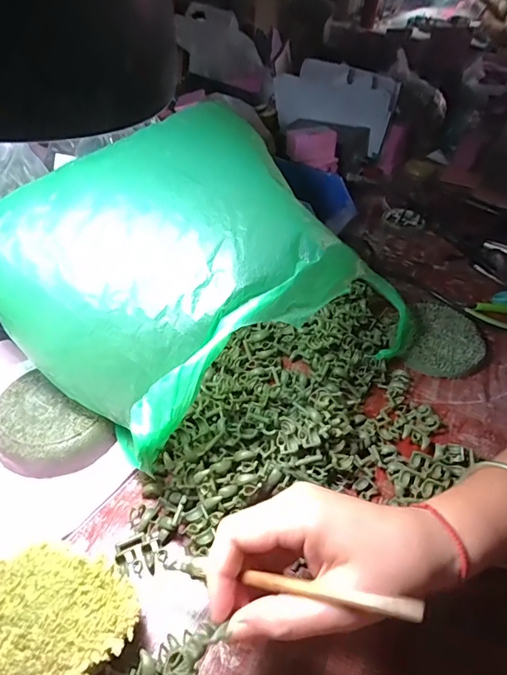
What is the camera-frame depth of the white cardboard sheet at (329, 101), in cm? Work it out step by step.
Edge pixels: (274, 80), (390, 119)
Real size parallel to the image plane ≈ 24.1 cm
Apparent size = sqrt((390 - 274)^2 + (119 - 80)^2) = 122 px
Focal length ≈ 420 px
Depth = focal length * real size / apparent size = 420 * 24.1 / 122 = 83.0 cm
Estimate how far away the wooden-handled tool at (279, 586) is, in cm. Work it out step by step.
Edge pixels: (171, 563), (424, 612)
Real size parallel to the image plane ≈ 13.9 cm
Apparent size = sqrt((424 - 171)^2 + (612 - 563)^2) = 258 px
Depth = focal length * real size / apparent size = 420 * 13.9 / 258 = 22.6 cm
